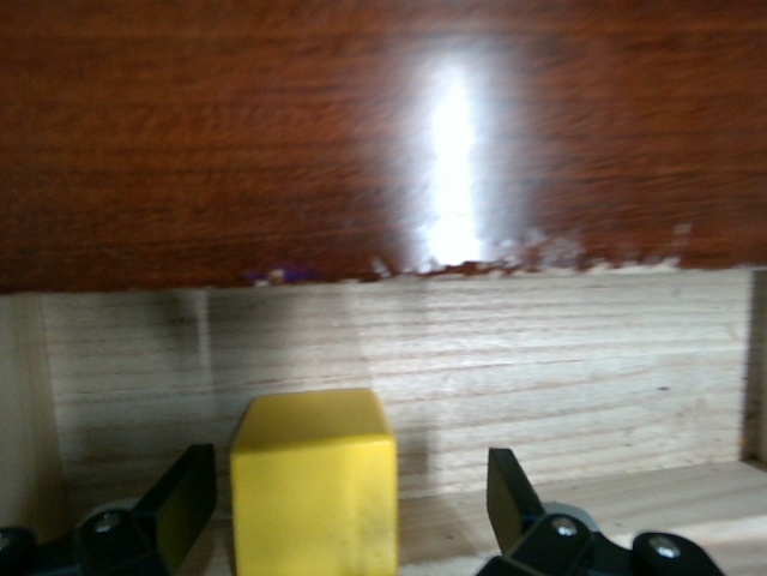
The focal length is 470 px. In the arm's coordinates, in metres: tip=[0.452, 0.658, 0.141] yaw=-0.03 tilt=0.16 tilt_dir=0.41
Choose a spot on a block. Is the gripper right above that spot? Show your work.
Block: pixel (315, 481)
Going straight down, the gripper lands at: (355, 458)
Error right in the image ~ -0.014 m
Error up in the image ~ 0.007 m (measured parallel to the ground, though from here the point appears below the landing spot)
Image right, in the arm's axes = (cos(yaw), sin(yaw)) = (cos(-0.03), sin(-0.03)) = (1.000, -0.030)
Image up, in the arm's axes = (-sin(yaw), cos(yaw)) = (0.030, 1.000)
Move = error right * image right + error up * image up = -0.014 * (1.000, -0.030) + 0.007 * (0.030, 1.000) = (-0.014, 0.007) m
Target = tip + move = (0.452, 0.658) + (-0.014, 0.007) = (0.438, 0.665) m
Distance to move = sqrt((-0.014)**2 + 0.007**2) = 0.016 m
Lined up (within 0.02 m)? 0.016 < 0.02, so yes
